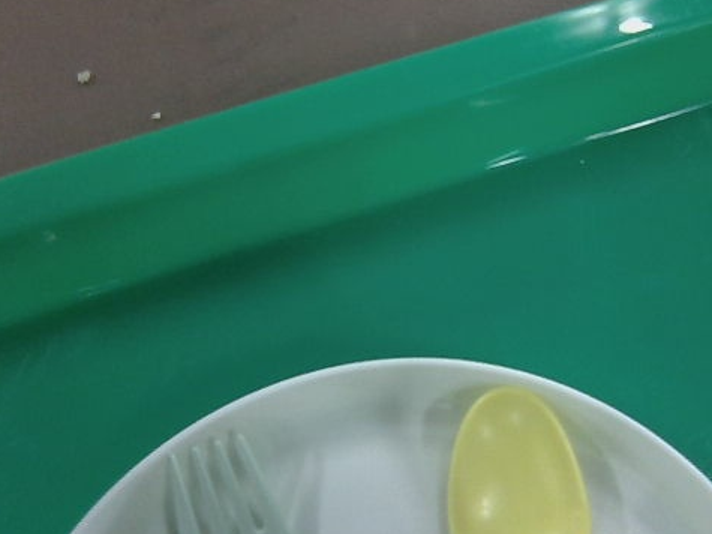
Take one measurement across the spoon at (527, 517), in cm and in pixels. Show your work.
True span ≈ 3.4 cm
Edges: (447, 517), (591, 517)
Span in the image = 591 − 447 = 144 px
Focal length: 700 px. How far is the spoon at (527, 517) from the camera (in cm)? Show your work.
Depth = focal length × true span ÷ span in the image = 700 × 3.4 ÷ 144 = 16.5 cm
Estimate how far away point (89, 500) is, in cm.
16.9
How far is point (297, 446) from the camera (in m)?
0.17
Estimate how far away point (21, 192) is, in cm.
14.8
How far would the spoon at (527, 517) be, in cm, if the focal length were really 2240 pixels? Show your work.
Depth = focal length × true span ÷ span in the image = 2240 × 3.4 ÷ 144 = 52.9 cm
